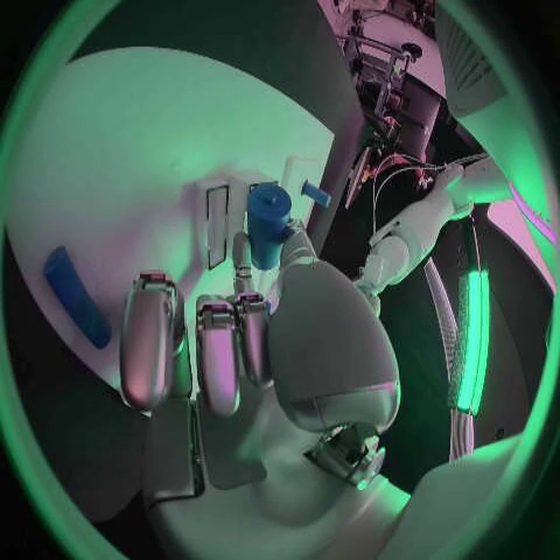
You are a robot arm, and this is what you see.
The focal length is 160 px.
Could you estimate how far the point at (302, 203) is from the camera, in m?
The point at (302, 203) sits about 0.255 metres away.
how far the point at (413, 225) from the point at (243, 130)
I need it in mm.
About 400 millimetres apart.
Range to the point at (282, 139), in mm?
Roughly 139 millimetres from the viewpoint.
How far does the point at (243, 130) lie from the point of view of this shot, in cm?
It's about 9.7 centimetres away.
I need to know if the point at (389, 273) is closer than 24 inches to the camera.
Yes.
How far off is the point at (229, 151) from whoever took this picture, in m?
It's about 0.097 metres away.
